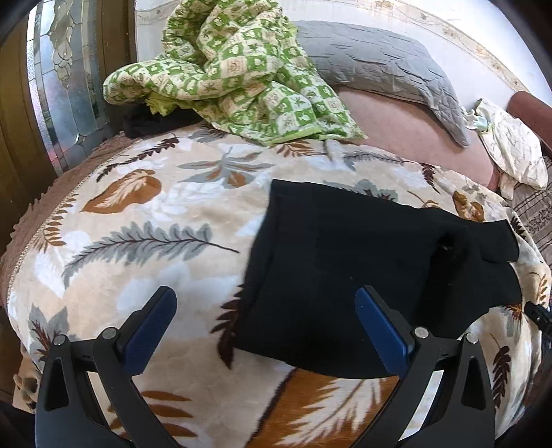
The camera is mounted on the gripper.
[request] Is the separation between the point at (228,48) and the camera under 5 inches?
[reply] No
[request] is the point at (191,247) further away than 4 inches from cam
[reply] Yes
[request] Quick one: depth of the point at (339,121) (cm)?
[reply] 42.5 centimeters
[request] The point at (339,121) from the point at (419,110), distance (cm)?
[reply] 28.8 centimeters
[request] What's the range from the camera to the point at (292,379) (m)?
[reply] 0.141 meters
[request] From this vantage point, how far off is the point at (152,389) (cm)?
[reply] 12.0 centimeters
